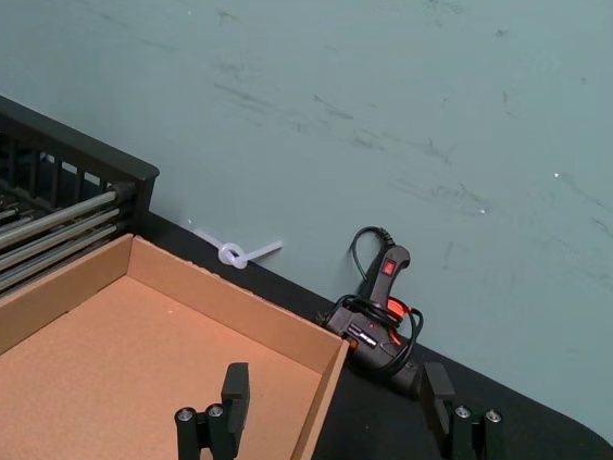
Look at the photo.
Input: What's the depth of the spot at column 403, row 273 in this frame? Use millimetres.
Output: 406 millimetres
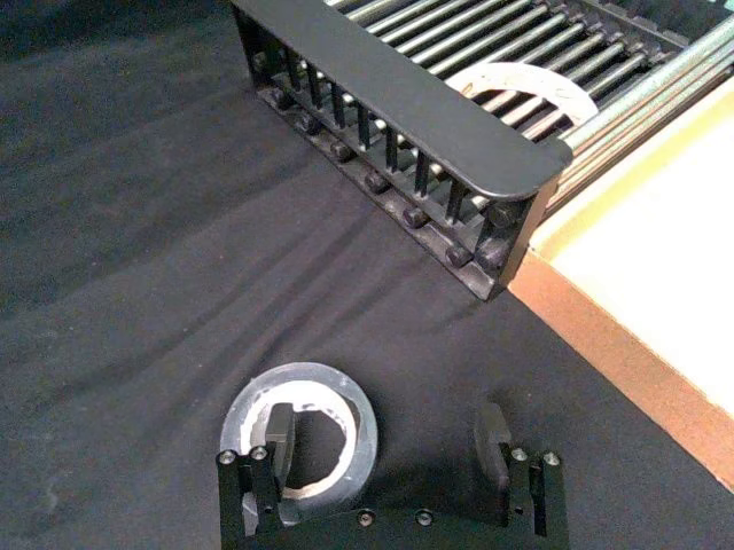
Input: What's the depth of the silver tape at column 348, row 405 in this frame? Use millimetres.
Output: 175 millimetres
